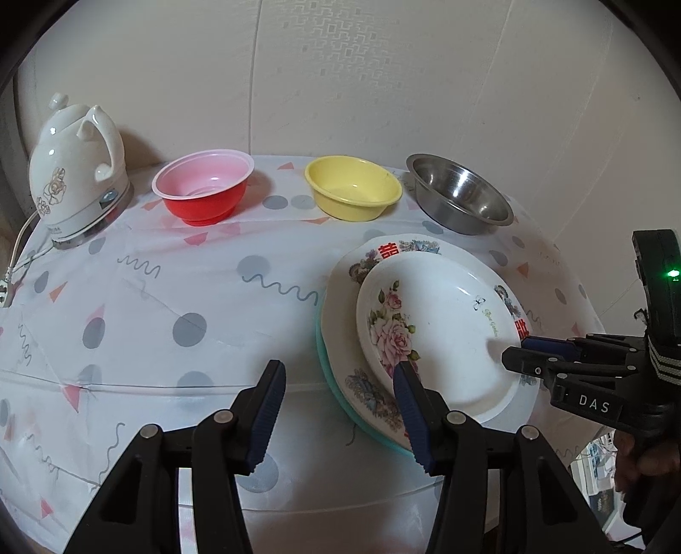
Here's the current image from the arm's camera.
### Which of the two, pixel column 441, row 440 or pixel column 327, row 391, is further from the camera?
pixel column 327, row 391

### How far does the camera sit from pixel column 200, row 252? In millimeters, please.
~230 millimetres

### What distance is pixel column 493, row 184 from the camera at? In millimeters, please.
~508 millimetres

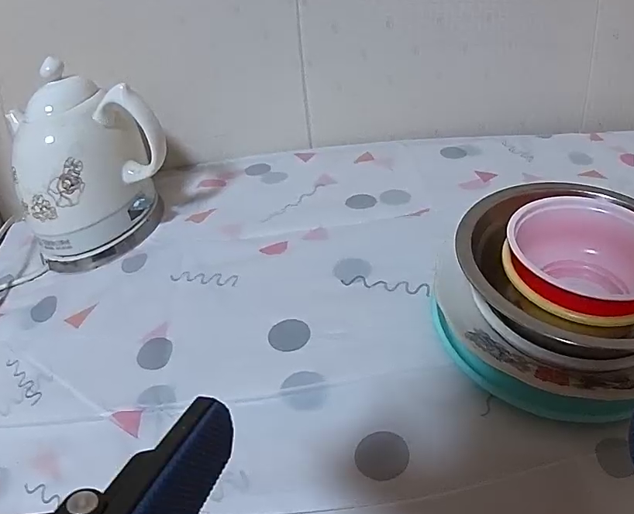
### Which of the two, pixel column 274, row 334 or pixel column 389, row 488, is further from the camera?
pixel column 274, row 334

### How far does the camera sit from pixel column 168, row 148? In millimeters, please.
~570 millimetres

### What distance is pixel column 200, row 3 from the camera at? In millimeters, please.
~474 millimetres

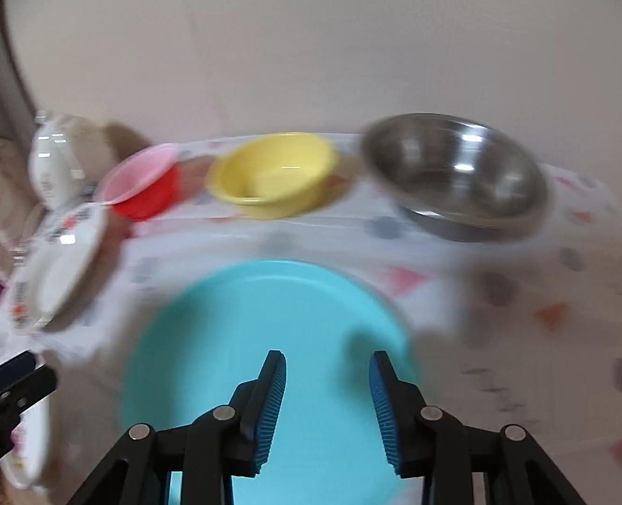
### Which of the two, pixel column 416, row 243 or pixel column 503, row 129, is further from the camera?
pixel column 503, row 129

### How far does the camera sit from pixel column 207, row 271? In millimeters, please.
~234 millimetres

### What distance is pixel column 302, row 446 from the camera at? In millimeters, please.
~136 millimetres

